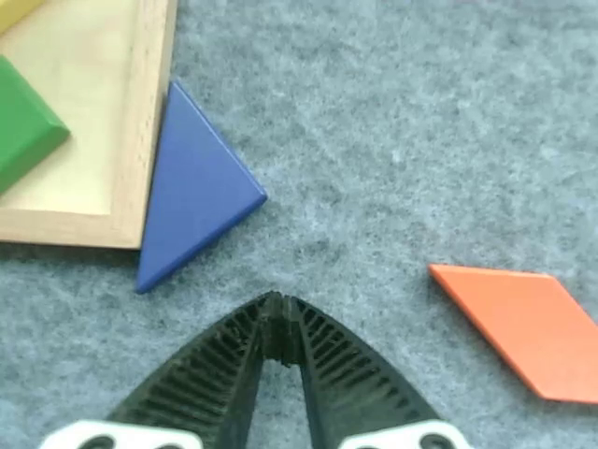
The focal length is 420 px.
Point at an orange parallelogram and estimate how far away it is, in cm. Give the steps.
Position in the image: (522, 323)
Edge pixels: (496, 349), (564, 288)
Apparent span = √((564 - 496)² + (349 - 288)²) = 91 px
Actual span ≈ 2.7 cm
Depth = focal length × actual span / apparent span = 420 × 2.7 / 91 = 12.5 cm
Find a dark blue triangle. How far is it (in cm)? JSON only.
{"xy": [192, 191], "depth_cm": 12.6}
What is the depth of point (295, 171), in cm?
13.7
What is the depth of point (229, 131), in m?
0.14
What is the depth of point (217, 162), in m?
0.13
